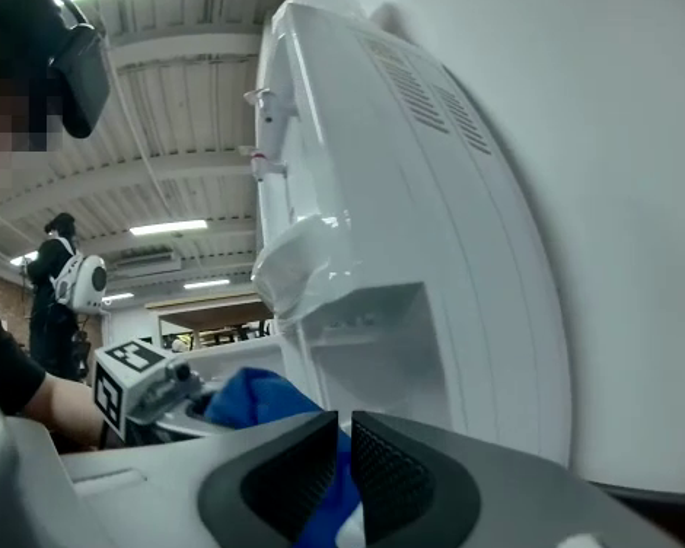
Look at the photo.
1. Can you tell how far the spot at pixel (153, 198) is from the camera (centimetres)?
Approx. 280.9 cm
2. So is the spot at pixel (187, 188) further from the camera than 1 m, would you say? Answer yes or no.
Yes
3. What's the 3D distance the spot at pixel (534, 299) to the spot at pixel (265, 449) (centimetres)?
Approx. 22.4 cm
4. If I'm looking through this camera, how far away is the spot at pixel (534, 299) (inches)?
Approx. 6.2 in
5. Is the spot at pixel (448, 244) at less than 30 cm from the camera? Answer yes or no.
Yes
